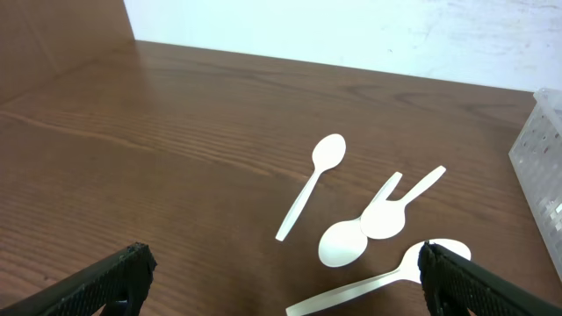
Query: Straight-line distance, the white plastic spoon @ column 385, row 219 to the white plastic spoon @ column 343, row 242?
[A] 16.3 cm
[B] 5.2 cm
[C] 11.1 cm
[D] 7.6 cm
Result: [B]
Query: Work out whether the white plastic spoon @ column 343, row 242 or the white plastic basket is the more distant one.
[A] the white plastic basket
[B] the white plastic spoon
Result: [A]
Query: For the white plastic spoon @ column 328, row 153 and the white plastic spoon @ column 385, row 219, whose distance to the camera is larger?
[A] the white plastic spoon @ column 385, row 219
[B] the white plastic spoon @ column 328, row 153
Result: [B]
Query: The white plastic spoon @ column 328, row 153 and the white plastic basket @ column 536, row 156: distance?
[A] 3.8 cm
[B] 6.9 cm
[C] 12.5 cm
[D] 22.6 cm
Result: [D]
